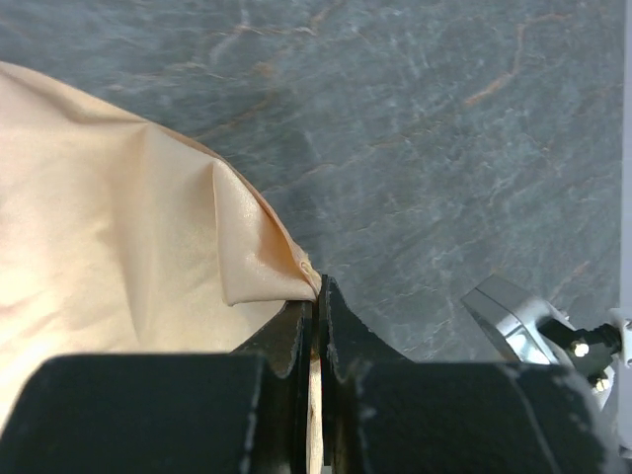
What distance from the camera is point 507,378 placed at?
0.033 m

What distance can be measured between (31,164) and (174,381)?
0.654 ft

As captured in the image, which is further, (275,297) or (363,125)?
(363,125)

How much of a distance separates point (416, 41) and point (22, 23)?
9.99 inches

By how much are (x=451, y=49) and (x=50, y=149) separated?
0.301m

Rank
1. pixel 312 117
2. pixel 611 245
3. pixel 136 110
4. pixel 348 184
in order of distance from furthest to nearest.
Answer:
1. pixel 611 245
2. pixel 348 184
3. pixel 312 117
4. pixel 136 110

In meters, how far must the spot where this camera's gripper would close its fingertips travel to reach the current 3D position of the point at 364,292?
0.159

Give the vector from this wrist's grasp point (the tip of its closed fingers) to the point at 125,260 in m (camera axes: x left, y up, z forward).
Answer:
(0.102, 0.007, 0.054)

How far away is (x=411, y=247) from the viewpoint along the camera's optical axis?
0.322 metres

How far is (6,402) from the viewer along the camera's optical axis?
0.193m

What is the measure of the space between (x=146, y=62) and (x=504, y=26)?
1.040ft

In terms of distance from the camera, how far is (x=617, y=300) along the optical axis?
0.529m

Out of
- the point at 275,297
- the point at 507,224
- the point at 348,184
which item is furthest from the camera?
the point at 507,224

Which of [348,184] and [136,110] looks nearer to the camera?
[136,110]

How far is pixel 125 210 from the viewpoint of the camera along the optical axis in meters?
0.197

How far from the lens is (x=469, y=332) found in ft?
1.224

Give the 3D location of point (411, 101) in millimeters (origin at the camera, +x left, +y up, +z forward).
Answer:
(-71, 109, 306)

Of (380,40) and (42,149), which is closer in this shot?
(42,149)

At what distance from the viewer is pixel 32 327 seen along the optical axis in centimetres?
19.3

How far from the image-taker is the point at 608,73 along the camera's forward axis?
1.491ft

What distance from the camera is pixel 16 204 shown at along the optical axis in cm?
18.1

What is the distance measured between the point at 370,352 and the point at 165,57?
0.677ft

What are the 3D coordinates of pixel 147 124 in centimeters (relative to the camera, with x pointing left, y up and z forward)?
(8.8, 5.7, 19.3)

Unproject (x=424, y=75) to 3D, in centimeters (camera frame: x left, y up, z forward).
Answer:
(-8.2, 13.1, 31.0)

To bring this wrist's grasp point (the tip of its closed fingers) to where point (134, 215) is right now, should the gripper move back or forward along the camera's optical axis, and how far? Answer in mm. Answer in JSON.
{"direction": "forward", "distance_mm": 47}

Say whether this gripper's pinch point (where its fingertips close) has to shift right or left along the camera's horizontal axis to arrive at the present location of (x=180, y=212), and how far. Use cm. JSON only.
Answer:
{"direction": "left", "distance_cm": 6.9}

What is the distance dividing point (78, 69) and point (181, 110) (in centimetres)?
5.2
